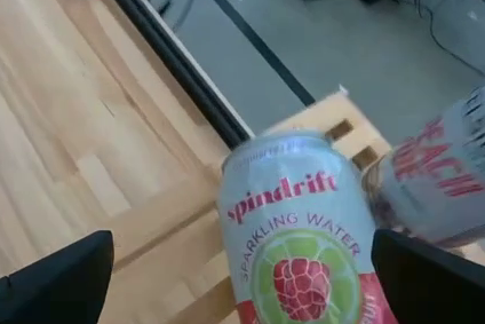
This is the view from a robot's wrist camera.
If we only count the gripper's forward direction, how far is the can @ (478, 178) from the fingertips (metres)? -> About 0.04 m
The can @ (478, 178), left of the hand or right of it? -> Right
